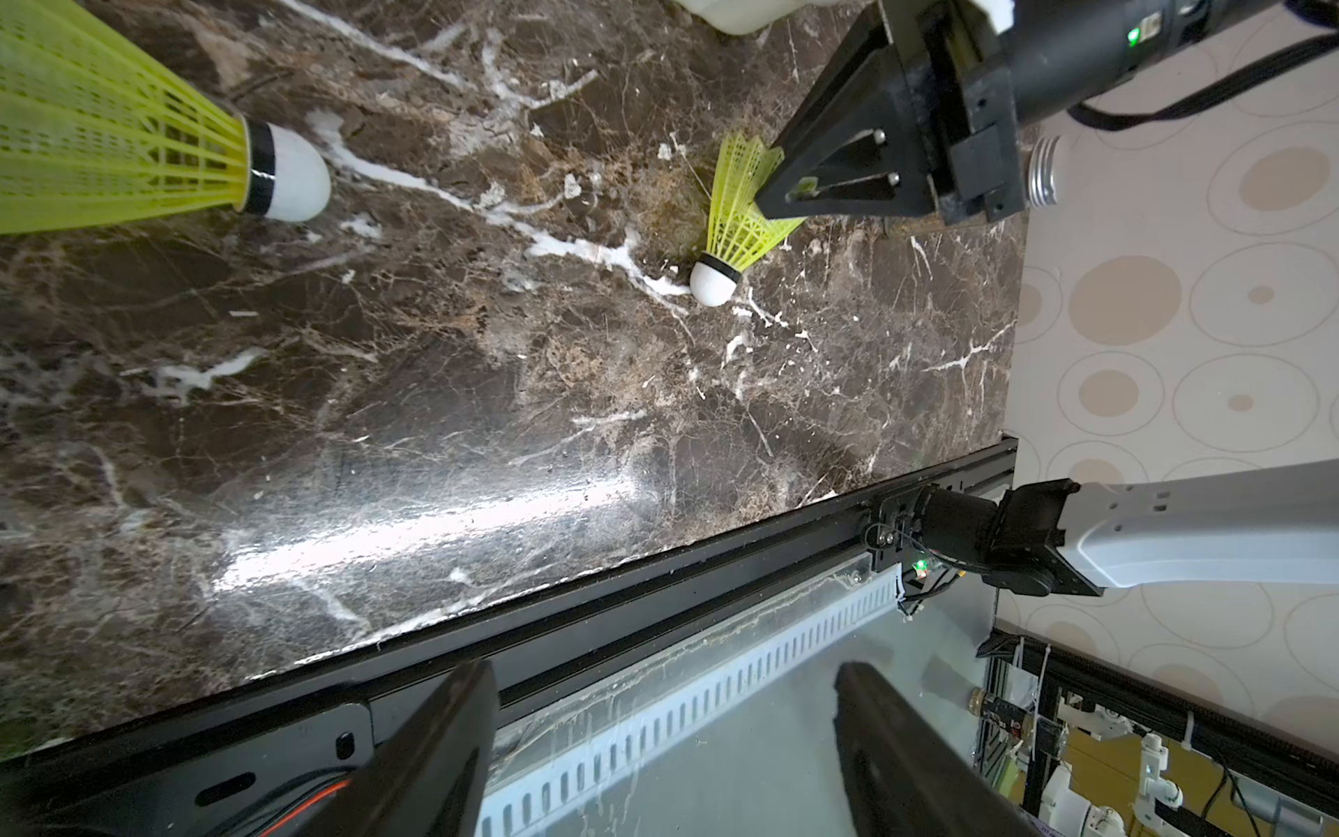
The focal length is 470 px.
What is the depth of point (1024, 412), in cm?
69.0
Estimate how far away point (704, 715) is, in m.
0.331
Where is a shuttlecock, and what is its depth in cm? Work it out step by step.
Position in the image: (746, 234)
Opposite edges: (709, 216), (788, 234)
Span in the image = sqrt((788 - 709)^2 + (234 - 216)^2) = 81 px
Physical span ≈ 4.4 cm
Distance = focal length * physical span / span in the image = 470 * 4.4 / 81 = 25.5 cm
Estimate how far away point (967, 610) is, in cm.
64.6
